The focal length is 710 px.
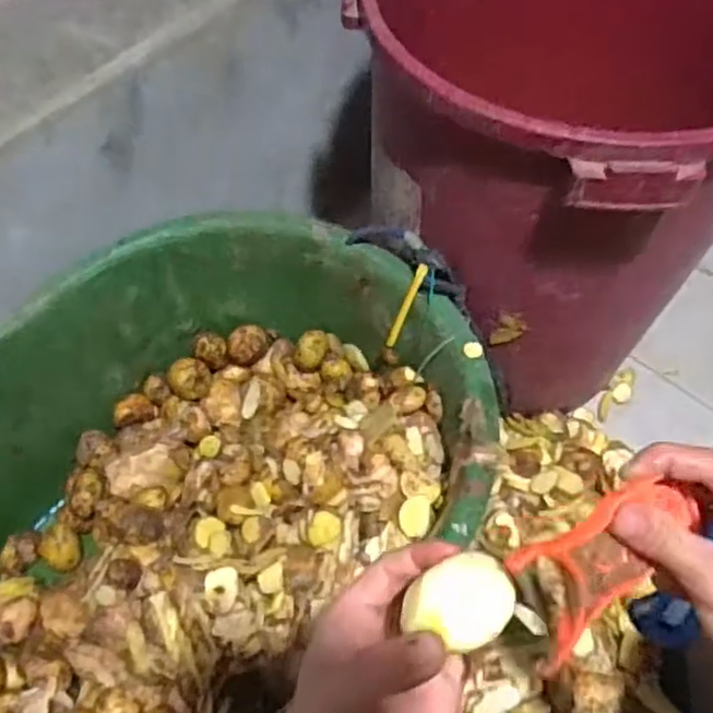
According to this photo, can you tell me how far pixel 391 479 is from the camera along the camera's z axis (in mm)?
753

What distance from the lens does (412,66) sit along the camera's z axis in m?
0.604

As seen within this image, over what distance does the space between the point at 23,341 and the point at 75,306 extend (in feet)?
0.233

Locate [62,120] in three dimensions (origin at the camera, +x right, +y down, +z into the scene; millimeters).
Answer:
(-301, -241, 714)

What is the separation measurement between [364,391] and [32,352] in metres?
0.399

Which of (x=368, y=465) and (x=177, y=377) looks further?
(x=177, y=377)

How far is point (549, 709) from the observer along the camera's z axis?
2.342 ft

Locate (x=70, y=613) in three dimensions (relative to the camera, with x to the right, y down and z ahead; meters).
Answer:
(-0.337, 0.303, 0.806)

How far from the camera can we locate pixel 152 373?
36.42 inches

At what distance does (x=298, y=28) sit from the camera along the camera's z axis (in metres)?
0.905

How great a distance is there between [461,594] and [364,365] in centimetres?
62.8

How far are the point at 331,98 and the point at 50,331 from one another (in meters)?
0.547

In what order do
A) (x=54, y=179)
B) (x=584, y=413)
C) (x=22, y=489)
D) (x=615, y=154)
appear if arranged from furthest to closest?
1. (x=584, y=413)
2. (x=22, y=489)
3. (x=54, y=179)
4. (x=615, y=154)

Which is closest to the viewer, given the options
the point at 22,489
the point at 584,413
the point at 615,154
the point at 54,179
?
the point at 615,154

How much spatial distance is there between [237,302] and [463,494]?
41.0 centimetres

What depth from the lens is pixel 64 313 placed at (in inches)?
31.57

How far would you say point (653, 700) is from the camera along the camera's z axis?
782 mm

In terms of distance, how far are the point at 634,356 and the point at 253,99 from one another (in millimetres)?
663

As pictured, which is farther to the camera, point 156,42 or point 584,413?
point 584,413

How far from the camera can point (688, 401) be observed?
1.056m

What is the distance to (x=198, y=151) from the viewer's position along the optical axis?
2.874 feet

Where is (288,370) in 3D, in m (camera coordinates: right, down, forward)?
(-0.092, 0.019, 0.951)

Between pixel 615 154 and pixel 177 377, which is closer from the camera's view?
pixel 615 154
